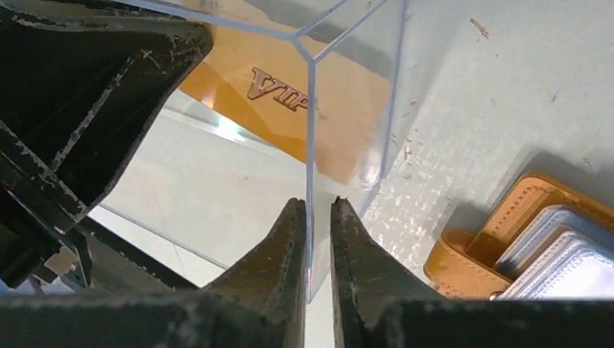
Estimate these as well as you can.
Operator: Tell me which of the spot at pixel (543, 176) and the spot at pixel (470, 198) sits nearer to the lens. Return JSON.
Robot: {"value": "spot at pixel (543, 176)"}
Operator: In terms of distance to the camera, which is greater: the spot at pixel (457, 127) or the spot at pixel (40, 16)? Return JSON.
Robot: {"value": "spot at pixel (457, 127)"}
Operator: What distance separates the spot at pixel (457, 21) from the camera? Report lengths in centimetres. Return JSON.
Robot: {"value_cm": 14.2}
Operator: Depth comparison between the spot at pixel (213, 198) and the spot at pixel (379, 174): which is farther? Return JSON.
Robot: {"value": "spot at pixel (213, 198)"}
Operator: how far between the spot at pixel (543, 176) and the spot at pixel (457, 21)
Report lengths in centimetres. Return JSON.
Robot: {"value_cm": 5.7}
